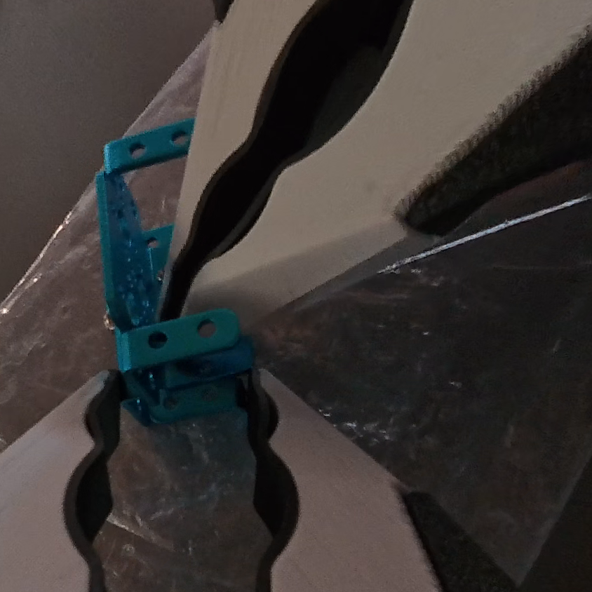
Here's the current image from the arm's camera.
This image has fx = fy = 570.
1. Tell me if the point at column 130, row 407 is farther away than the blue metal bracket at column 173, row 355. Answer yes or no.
Yes.
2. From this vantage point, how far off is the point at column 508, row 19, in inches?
3.7 inches.
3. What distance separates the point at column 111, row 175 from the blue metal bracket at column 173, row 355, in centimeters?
4.9 centimeters.
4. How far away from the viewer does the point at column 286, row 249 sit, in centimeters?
10.9 centimeters.
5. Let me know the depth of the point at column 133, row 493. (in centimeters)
14.9 centimeters.
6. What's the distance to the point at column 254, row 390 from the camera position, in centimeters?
12.5 centimeters.
